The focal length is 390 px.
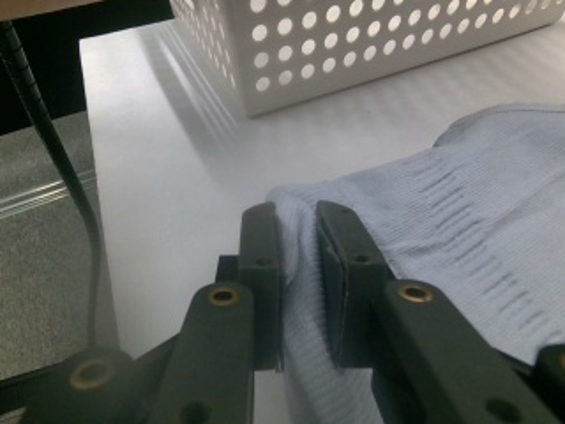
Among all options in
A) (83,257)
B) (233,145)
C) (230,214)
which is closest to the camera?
(230,214)

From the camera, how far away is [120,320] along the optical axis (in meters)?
0.161

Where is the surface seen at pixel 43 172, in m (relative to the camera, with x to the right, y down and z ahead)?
(-0.835, -0.138, 1.286)

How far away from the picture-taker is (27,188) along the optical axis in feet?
4.055

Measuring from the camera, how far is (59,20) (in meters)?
1.056

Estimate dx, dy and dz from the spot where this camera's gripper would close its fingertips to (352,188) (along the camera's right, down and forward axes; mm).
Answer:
(29, -17, 66)

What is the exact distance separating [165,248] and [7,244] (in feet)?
3.854

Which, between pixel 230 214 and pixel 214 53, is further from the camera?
pixel 214 53

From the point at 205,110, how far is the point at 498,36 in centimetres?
22.3

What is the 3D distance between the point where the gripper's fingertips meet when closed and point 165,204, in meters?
0.113

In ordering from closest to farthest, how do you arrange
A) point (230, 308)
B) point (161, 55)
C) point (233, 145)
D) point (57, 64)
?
point (230, 308) < point (233, 145) < point (161, 55) < point (57, 64)

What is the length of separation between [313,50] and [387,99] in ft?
0.201

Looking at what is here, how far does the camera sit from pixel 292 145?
0.755 ft

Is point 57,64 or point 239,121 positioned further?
point 57,64

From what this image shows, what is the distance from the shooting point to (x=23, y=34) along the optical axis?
104.7cm

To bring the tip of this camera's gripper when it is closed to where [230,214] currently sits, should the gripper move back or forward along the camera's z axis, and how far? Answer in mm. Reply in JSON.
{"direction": "forward", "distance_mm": 85}

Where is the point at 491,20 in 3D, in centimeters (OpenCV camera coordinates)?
(14.6, -13.5, 27.6)

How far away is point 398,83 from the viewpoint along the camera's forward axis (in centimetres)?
26.7

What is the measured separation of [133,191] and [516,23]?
0.969 feet

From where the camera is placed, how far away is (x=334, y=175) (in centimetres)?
21.2

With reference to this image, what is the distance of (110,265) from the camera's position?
0.180 metres

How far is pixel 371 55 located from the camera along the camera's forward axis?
0.827 feet

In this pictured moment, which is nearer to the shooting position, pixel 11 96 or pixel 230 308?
pixel 230 308

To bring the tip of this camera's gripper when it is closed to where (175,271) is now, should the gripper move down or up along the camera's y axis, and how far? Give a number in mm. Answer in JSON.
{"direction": "down", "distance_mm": 21}

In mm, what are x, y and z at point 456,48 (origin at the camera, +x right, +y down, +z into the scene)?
(124, -117, 280)

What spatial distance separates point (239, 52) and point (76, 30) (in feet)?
3.778

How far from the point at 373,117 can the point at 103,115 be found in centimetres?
18.3
